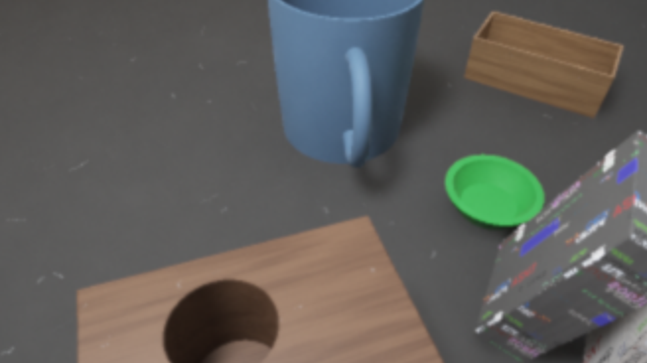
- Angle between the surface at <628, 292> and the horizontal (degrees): 90 degrees
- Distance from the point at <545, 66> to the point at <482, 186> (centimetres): 11.9 cm
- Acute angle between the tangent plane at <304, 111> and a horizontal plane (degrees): 87 degrees
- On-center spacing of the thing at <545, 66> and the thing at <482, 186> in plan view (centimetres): 15.3 cm
